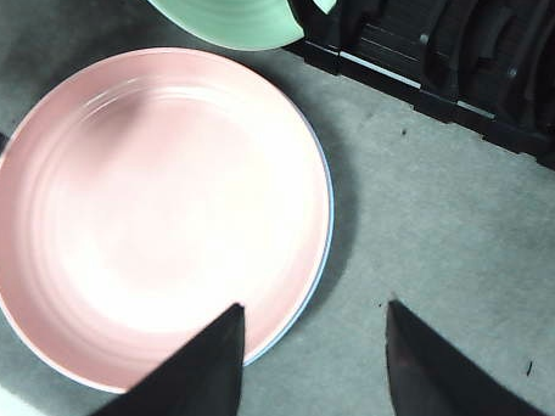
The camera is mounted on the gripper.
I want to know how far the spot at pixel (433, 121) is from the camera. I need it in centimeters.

33.5 cm

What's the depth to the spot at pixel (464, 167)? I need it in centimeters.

32.6 cm

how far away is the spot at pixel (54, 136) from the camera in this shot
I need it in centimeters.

35.8 cm

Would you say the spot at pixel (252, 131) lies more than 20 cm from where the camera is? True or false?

true

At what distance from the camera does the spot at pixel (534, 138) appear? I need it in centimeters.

30.2 cm

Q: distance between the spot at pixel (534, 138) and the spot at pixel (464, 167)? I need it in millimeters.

43 mm

